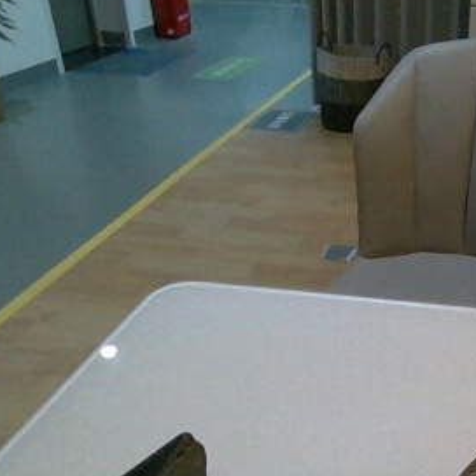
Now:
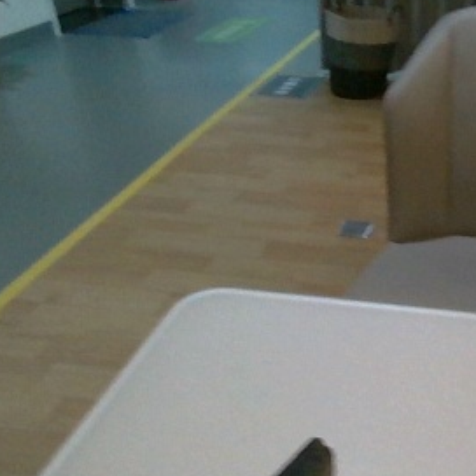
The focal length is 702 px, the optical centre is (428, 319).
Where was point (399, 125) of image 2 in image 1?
[368, 149]
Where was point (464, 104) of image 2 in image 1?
[428, 130]
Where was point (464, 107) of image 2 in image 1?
[428, 133]
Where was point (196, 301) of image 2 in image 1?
[164, 293]
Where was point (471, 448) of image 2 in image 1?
[391, 409]
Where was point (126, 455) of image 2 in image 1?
[96, 413]
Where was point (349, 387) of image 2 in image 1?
[292, 362]
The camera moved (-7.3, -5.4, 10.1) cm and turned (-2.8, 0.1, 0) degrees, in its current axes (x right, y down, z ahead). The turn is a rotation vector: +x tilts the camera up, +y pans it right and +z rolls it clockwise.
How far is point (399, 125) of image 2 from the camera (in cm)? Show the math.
In image 1: (368, 149)
Lens distortion: small
With the camera's turn undone = (368, 149) rotated by (2.8, -0.1, 0) degrees = (366, 112)
Disparity in x = 366 - 399 = -33 px
Pixels from centre = 366 - 428 = -62 px
Depth = (focal length * move right - pixels from centre * move ahead) / disparity = (702 * (-7.3) - (-62) * 10.1) / (-33) = (-5124.6 - (-626.2)) / (-33) = -4498.4 / (-33) = 136.3 cm
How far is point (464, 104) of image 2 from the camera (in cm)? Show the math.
In image 1: (428, 130)
Lens distortion: small
With the camera's turn undone = (428, 130) rotated by (2.8, -0.1, 0) degrees = (427, 93)
Disparity in x = 427 - 464 = -37 px
Pixels from centre = 427 - 428 = -1 px
Depth = (focal length * move right - pixels from centre * move ahead) / disparity = (702 * (-7.3) - (-1) * 10.1) / (-37) = (-5124.6 - (-10.1)) / (-37) = -5114.5 / (-37) = 138.2 cm
